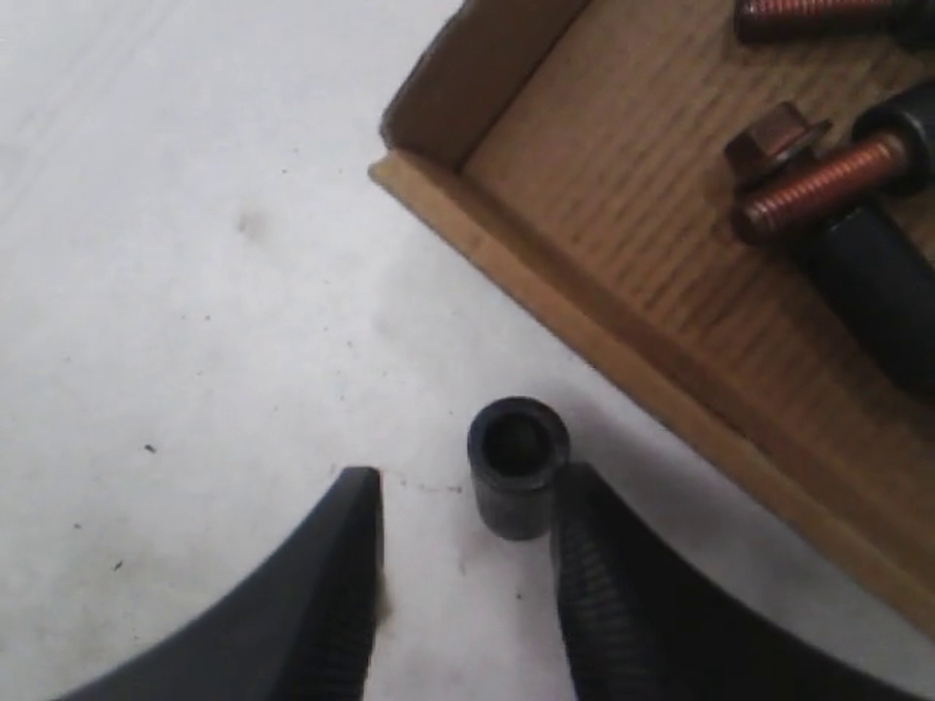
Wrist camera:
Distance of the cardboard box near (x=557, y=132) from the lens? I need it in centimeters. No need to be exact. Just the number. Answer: 15
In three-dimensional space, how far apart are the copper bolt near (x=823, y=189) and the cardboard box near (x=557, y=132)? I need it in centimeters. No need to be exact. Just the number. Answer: 5
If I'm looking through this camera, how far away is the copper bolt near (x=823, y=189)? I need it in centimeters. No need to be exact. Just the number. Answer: 13
